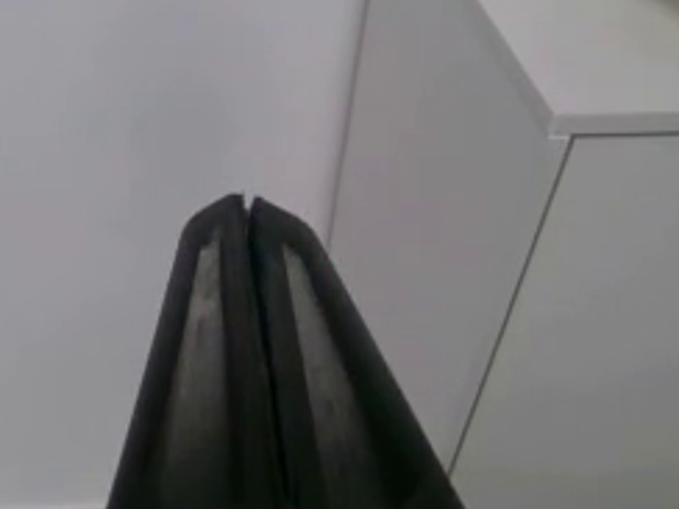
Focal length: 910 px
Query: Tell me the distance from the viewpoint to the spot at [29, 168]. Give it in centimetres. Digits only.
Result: 57.3
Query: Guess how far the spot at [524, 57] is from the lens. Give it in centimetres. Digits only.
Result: 33.9
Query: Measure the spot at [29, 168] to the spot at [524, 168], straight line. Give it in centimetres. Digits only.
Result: 35.1
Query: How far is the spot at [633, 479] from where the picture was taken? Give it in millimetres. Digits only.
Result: 476
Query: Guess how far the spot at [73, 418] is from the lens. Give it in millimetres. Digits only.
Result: 754
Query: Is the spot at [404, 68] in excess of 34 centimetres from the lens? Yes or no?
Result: Yes.
